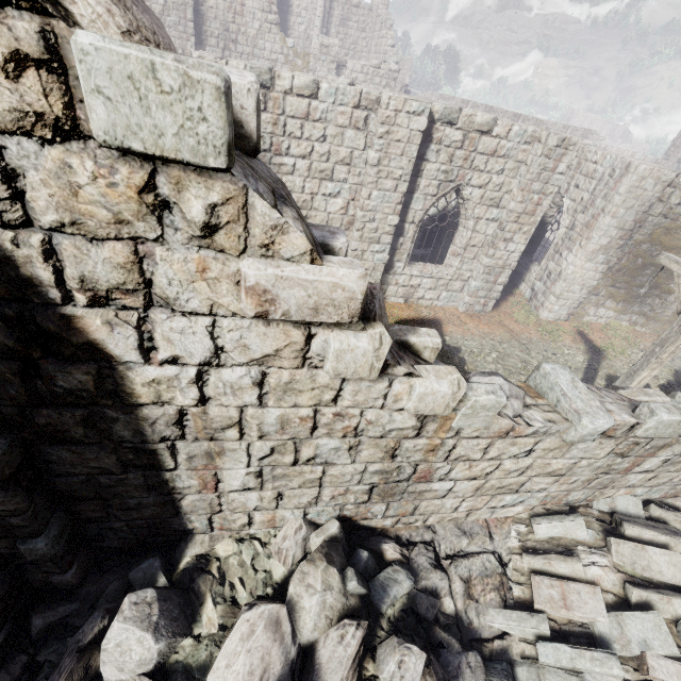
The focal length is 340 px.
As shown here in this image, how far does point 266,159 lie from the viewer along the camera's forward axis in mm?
9641

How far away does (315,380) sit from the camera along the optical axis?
254 centimetres

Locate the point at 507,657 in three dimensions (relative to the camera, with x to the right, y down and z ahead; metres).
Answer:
(1.78, 3.38, 3.63)

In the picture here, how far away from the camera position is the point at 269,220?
175 cm

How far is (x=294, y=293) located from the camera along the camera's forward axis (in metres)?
1.98

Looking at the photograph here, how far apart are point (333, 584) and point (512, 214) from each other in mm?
11911

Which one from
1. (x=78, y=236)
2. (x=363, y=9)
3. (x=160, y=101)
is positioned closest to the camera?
(x=160, y=101)

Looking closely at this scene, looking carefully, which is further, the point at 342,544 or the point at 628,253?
the point at 628,253

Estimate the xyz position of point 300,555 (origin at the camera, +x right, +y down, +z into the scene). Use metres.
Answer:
(-0.44, 2.35, 3.71)

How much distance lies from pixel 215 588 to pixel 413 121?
1074 centimetres

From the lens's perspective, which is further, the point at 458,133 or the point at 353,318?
the point at 458,133

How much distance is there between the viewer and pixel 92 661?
9.32 feet

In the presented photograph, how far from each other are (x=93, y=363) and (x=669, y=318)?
794 inches

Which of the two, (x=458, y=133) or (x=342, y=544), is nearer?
(x=342, y=544)

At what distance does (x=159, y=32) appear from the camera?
56.3 inches

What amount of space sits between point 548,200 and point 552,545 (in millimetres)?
10785

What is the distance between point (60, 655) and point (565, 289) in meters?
16.4

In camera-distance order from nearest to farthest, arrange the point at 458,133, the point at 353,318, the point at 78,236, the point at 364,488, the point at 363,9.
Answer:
the point at 78,236 < the point at 353,318 < the point at 364,488 < the point at 458,133 < the point at 363,9

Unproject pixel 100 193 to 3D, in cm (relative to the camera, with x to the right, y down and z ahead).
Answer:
(-110, -67, 156)

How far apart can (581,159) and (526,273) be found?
194 inches

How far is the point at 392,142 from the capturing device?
9.49 m

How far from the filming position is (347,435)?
3041mm

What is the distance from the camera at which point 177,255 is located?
70.7 inches
